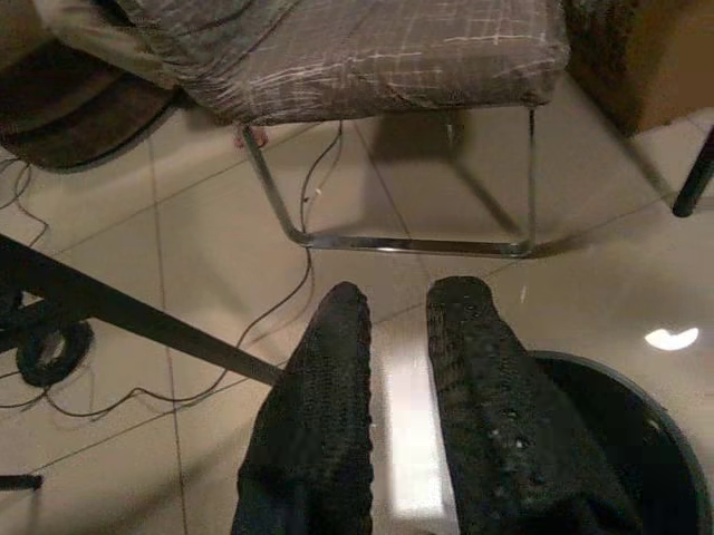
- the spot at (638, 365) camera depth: 678 millimeters
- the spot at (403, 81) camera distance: 486 millimeters
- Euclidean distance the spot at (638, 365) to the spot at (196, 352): 622 millimeters
